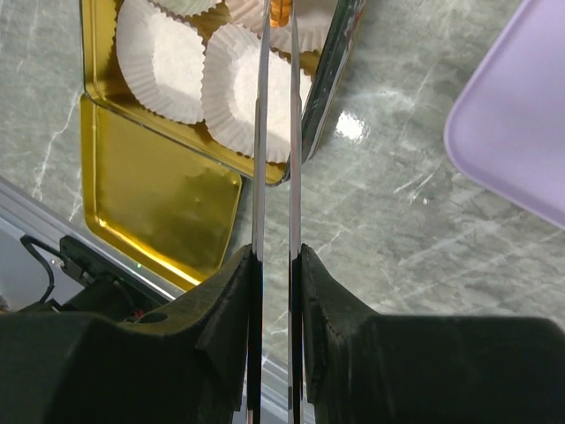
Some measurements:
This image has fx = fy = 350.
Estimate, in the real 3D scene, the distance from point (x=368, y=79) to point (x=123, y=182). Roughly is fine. About 271 mm.
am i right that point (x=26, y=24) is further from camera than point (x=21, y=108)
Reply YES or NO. NO.
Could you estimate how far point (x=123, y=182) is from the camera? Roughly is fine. About 363 mm.
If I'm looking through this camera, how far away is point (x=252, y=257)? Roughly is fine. About 128 mm.
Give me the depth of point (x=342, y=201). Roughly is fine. About 275 mm.
